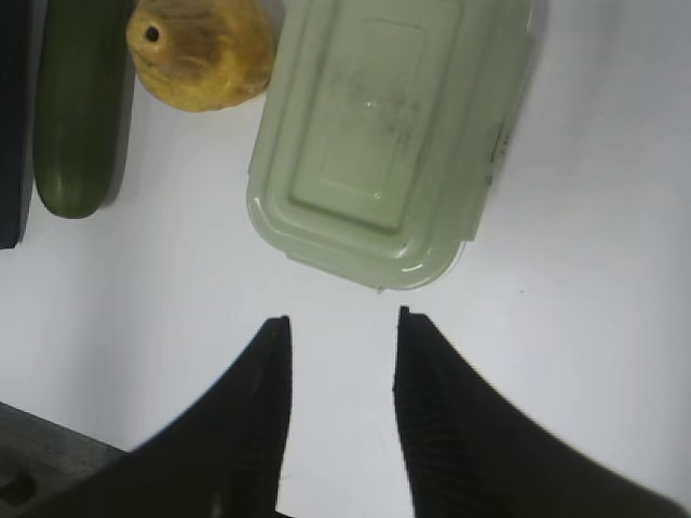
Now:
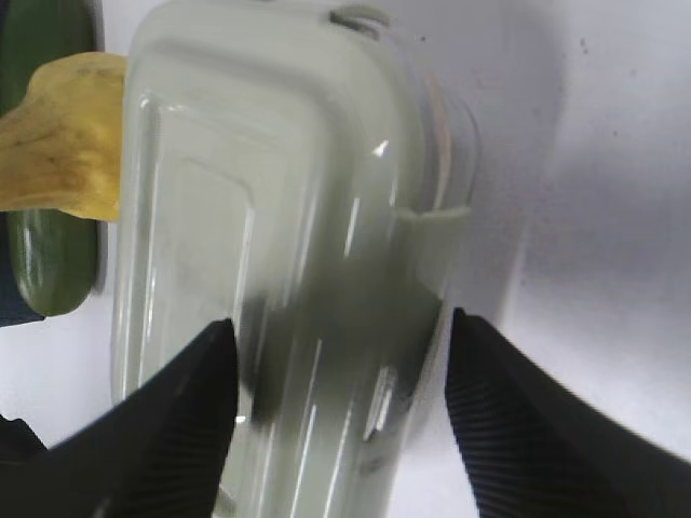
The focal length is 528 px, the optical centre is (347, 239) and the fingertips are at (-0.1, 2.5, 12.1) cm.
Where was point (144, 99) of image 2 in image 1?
out of view
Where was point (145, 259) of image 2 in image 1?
[316, 89]
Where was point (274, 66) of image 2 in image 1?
out of view
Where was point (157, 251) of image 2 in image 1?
[328, 83]
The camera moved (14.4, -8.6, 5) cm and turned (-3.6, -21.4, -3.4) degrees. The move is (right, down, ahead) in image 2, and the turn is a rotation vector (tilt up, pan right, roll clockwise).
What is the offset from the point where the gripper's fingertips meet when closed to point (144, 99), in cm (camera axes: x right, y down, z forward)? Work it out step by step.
In image 1: out of view, so can't triangulate
Estimated depth ≈ 13.8 cm
Right of the camera = (x - centre x) · depth / focal length = (144 - 347) · 13.8 / 528 = -5.3 cm
Down from the camera = (y - centre y) · depth / focal length = (99 - 239) · 13.8 / 528 = -3.7 cm
From the fingertips = (right, down, depth) - fingertips = (-5.3, -3.7, 13.8) - (-0.1, 2.5, 12.1) = (-5.2, -6.2, 1.7) cm
Would the fingertips close on that exact spot? no
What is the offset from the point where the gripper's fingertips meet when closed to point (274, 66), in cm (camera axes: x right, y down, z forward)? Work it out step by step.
In image 1: out of view, so can't triangulate
Estimated depth ≈ 10.7 cm
Right of the camera = (x - centre x) · depth / focal length = (274 - 347) · 10.7 / 528 = -1.5 cm
Down from the camera = (y - centre y) · depth / focal length = (66 - 239) · 10.7 / 528 = -3.5 cm
From the fingertips = (right, down, depth) - fingertips = (-1.5, -3.5, 10.7) - (-0.1, 2.5, 12.1) = (-1.4, -6.0, -1.4) cm
Would the fingertips close on that exact spot? no
